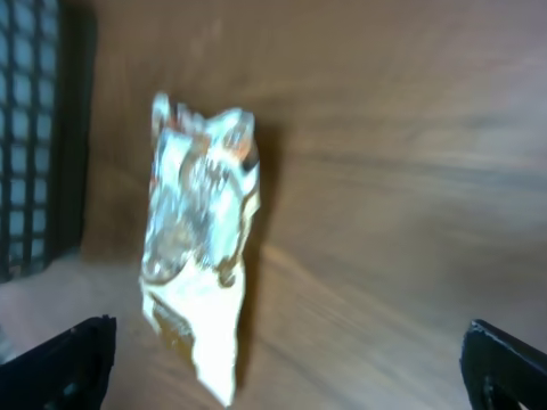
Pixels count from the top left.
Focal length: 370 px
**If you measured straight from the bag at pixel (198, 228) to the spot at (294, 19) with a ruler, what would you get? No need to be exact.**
0.18 meters

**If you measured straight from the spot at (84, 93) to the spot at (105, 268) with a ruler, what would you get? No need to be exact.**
0.21 meters

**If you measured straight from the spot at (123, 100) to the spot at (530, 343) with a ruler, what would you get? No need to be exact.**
0.42 meters

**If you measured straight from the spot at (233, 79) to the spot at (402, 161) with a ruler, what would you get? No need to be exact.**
0.16 meters

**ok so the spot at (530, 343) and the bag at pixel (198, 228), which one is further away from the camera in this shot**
the bag at pixel (198, 228)

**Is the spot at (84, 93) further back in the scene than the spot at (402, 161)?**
yep

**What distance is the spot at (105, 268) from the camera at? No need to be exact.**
0.46 meters

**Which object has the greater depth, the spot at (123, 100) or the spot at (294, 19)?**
the spot at (123, 100)

